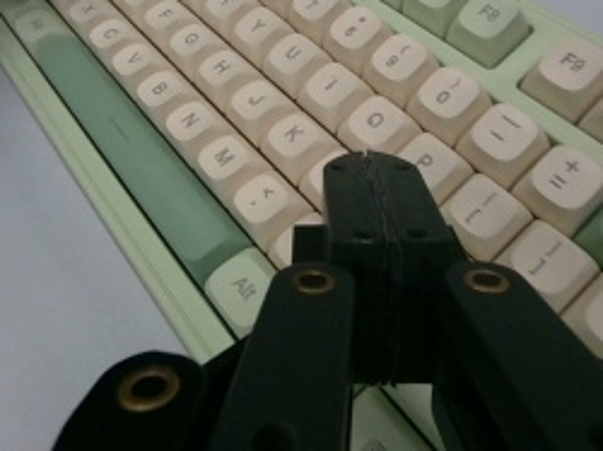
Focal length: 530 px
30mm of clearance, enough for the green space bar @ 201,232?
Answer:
Yes.
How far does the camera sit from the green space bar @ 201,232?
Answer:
Looks like 142mm.
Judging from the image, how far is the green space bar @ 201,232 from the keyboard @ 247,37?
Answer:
Estimated: 69mm.
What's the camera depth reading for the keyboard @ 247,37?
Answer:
It's 174mm away.
